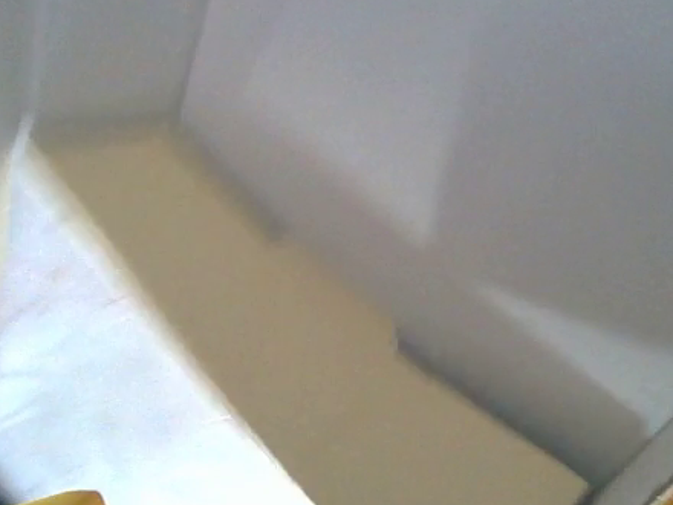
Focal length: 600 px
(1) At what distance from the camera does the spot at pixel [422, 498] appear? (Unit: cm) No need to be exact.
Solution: Roughly 10 cm.
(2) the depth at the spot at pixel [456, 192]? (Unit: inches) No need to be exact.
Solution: Its depth is about 5 in.
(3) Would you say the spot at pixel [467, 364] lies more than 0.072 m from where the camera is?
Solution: Yes.
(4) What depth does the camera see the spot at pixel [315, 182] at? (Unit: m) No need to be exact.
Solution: Around 0.14 m.
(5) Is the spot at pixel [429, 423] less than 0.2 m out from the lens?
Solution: Yes.
